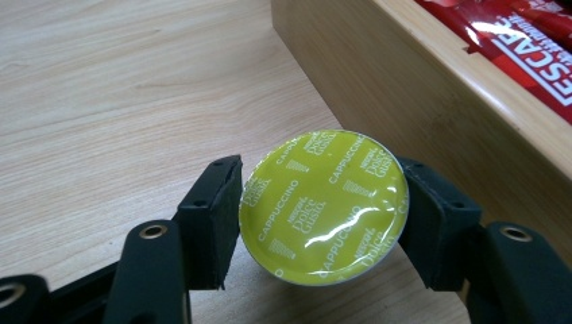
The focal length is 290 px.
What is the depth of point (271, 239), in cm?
7.6
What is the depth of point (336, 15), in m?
0.131
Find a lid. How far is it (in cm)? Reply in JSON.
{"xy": [324, 203], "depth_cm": 7.8}
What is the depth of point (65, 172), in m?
0.156
